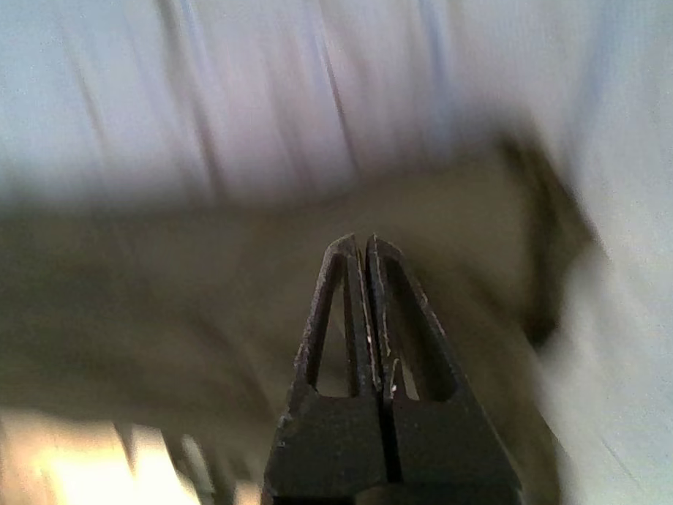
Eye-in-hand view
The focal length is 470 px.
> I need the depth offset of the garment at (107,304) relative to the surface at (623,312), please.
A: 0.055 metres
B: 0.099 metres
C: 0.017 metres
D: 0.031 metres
A
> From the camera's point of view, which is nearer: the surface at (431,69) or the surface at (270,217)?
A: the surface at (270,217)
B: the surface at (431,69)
B
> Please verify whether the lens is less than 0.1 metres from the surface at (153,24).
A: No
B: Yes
A
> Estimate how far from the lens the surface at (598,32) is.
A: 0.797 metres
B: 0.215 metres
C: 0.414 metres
B
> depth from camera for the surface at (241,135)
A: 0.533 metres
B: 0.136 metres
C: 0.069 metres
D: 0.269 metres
D
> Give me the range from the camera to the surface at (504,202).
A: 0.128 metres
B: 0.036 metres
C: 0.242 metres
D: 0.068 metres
C
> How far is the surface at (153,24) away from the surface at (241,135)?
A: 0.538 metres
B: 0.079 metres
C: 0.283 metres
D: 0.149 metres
B
